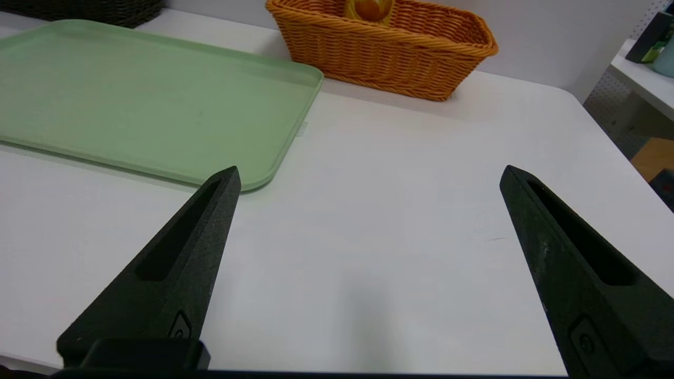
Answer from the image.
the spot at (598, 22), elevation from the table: 10.5 cm.
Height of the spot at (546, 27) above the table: 8.5 cm.
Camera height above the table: 20.1 cm.
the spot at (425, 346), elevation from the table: 0.0 cm.
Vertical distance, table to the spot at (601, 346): 13.9 cm.
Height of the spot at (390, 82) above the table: 1.5 cm.
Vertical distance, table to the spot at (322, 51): 4.0 cm.
